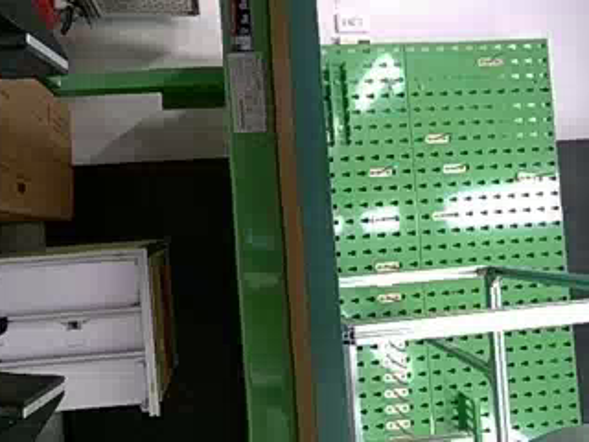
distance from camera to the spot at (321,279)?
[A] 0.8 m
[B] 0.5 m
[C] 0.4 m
[C]
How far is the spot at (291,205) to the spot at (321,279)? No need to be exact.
0.1 m.
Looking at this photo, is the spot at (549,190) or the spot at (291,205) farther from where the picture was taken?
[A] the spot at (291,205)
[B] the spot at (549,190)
[B]
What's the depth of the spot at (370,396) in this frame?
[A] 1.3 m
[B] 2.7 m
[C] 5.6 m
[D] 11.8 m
[A]
